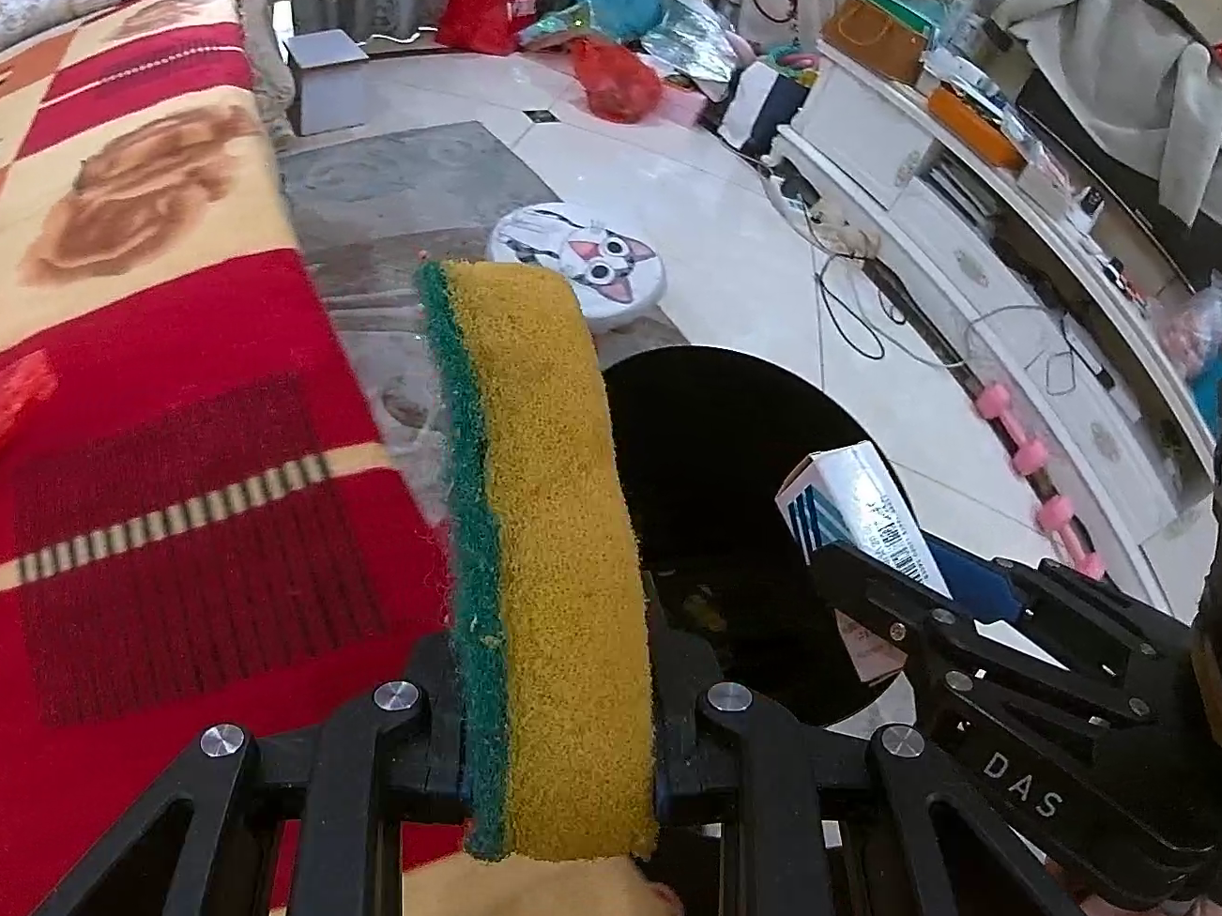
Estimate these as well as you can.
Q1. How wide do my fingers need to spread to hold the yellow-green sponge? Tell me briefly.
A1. About 2.5cm across.

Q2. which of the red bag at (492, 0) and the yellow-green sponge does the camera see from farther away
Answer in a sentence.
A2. The red bag is more distant.

